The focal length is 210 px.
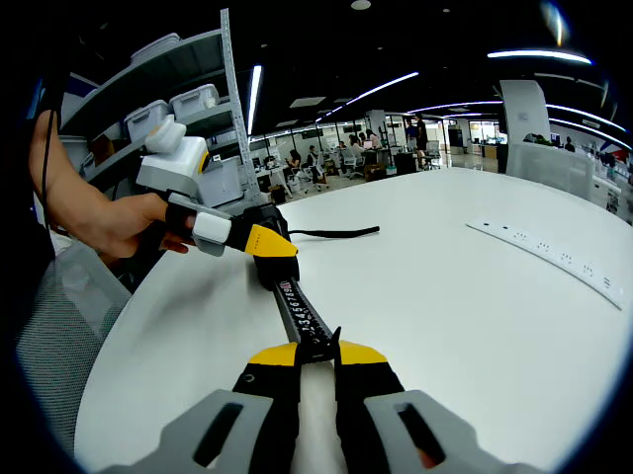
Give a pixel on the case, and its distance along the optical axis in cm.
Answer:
(267,267), 21.4 cm

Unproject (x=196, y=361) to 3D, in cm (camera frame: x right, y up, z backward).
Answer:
(-10.7, -10.2, -13.7)

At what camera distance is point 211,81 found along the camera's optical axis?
216.1cm

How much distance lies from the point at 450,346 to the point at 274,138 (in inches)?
240.47

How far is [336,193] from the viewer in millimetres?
607

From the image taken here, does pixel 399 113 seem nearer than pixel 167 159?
No

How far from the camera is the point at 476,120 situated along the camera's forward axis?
13.410 feet

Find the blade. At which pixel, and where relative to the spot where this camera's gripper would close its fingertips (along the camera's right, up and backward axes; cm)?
(299,311), offset (-1.9, 1.3, -2.1)

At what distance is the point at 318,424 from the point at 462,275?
0.590 feet

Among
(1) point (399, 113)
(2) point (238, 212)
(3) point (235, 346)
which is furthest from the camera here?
(1) point (399, 113)

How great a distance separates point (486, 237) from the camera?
0.712ft

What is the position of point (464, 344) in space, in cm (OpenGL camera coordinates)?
(10.0, -6.9, -10.7)

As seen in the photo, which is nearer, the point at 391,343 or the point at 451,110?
the point at 391,343

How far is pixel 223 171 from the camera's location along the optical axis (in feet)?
3.513

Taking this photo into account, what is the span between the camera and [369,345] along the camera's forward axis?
0.437ft

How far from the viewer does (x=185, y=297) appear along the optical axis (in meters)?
0.236

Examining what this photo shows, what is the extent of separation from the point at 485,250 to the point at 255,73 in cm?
365.1

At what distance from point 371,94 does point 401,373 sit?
620.9 cm

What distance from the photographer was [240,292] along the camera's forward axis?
0.227 meters
